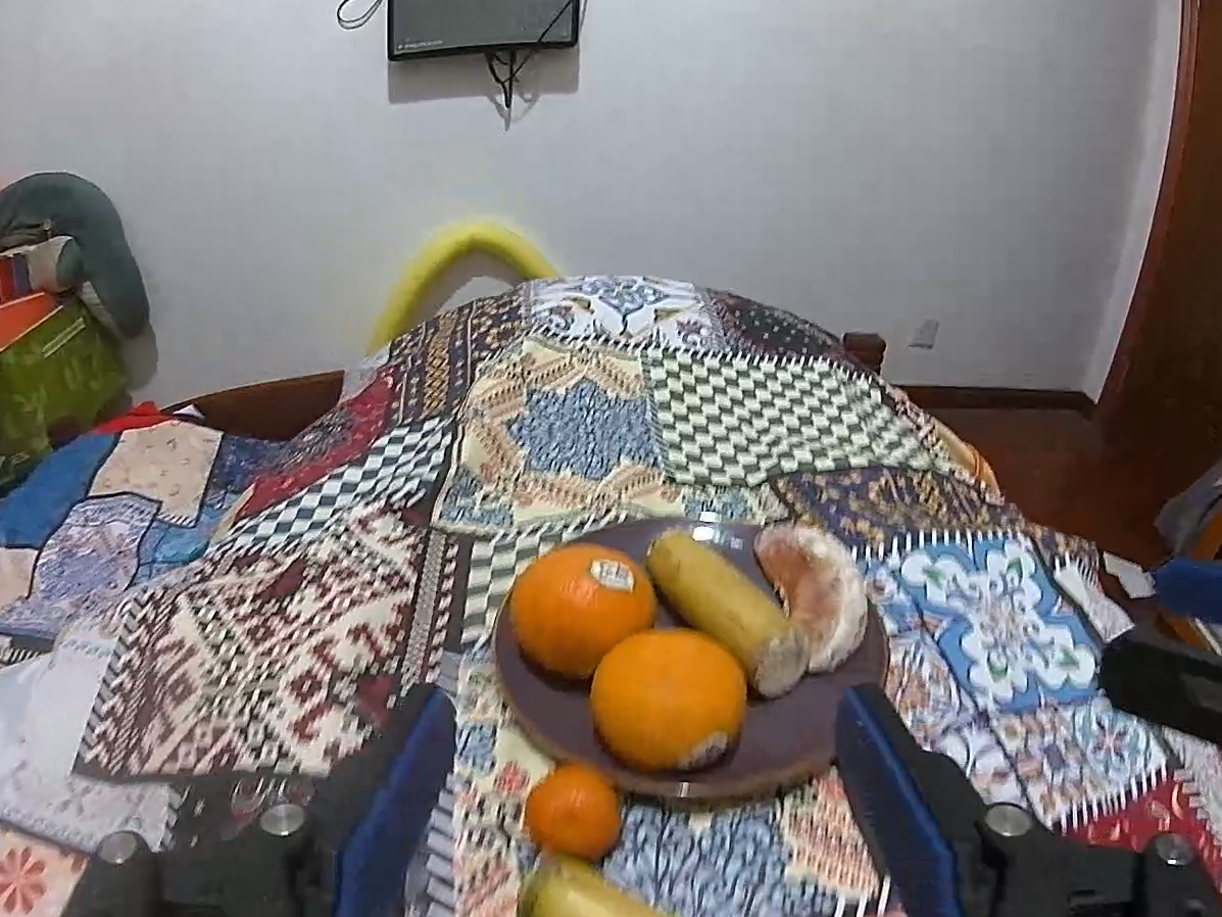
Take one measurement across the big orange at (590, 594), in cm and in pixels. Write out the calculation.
True span ≈ 6.4 cm
Opposite edges: (524, 650), (631, 560)
Apparent span = √((631 - 524)² + (650 - 560)²) = 140 px
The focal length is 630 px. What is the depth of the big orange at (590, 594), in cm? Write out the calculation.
Depth = focal length × true span / apparent span = 630 × 6.4 / 140 = 28.8 cm
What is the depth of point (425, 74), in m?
1.018
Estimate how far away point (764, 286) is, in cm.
151.5
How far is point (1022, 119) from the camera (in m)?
1.260
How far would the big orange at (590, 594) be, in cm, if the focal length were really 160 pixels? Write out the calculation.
Depth = focal length × true span / apparent span = 160 × 6.4 / 140 = 7.3 cm
